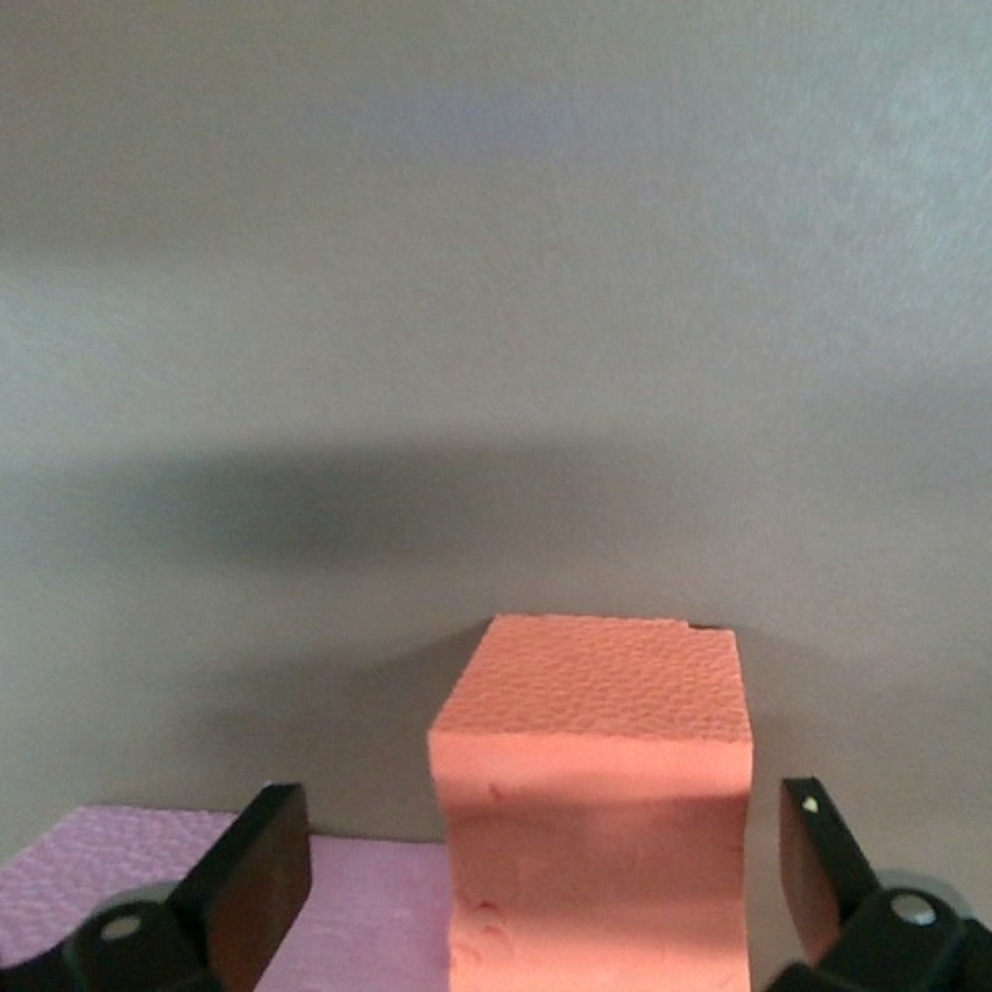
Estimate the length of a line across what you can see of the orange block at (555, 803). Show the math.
True size: about 5.6 cm
Edges: (441, 803), (747, 803)
Size in pixels = 747 - 441 = 306 px
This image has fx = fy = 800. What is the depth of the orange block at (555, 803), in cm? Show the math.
Depth = focal length * true size / size in pixels = 800 * 5.6 / 306 = 14.6 cm
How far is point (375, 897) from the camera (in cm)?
19.8
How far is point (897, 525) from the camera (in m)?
0.187
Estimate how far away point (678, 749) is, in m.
0.141
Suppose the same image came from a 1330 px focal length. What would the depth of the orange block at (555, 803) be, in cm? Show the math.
Depth = focal length * true size / size in pixels = 1330 * 5.6 / 306 = 24.3 cm
